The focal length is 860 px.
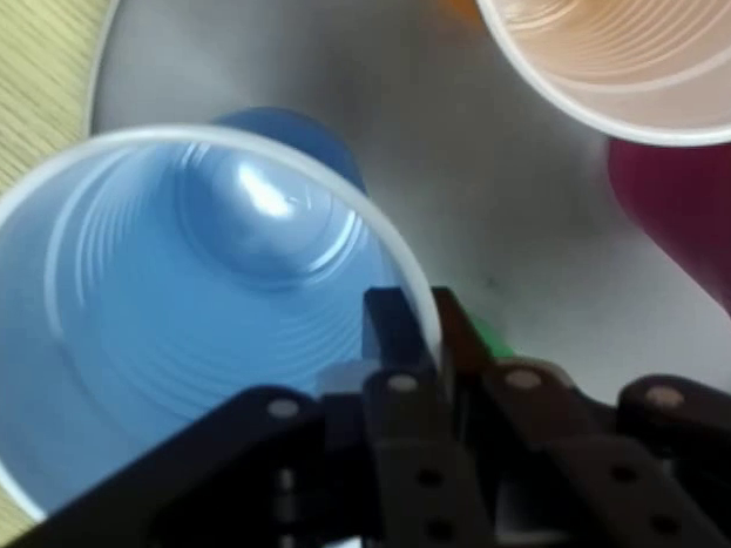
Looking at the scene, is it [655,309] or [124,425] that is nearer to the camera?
[124,425]

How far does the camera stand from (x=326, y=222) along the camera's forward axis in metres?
0.26

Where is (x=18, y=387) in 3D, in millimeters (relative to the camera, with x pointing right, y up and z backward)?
(-70, -23, -167)

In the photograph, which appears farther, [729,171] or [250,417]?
[729,171]

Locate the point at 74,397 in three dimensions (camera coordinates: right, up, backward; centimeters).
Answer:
(-6.4, -2.7, -18.3)

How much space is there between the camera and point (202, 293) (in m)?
0.24

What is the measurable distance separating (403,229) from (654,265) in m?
0.09

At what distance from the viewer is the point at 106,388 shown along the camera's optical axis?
0.19m

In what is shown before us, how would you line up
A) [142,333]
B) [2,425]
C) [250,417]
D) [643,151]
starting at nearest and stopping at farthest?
[250,417], [2,425], [142,333], [643,151]

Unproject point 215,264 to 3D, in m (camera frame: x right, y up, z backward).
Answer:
(-0.044, 0.003, -0.247)

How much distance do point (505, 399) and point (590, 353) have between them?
20.6 cm

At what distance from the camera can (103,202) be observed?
0.20 meters

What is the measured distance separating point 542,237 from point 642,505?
0.21 metres

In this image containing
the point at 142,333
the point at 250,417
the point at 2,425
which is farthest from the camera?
the point at 142,333

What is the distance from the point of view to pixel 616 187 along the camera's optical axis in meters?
0.30

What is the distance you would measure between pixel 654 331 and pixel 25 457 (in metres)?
0.23

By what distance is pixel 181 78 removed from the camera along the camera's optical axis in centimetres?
27.3

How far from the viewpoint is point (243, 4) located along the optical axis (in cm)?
26.8

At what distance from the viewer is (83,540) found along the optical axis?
0.09 metres

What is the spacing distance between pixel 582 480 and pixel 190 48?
21.0cm

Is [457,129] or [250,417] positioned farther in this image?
[457,129]

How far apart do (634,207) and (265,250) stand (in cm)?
11.8

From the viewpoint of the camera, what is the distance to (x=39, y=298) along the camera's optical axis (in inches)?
6.94
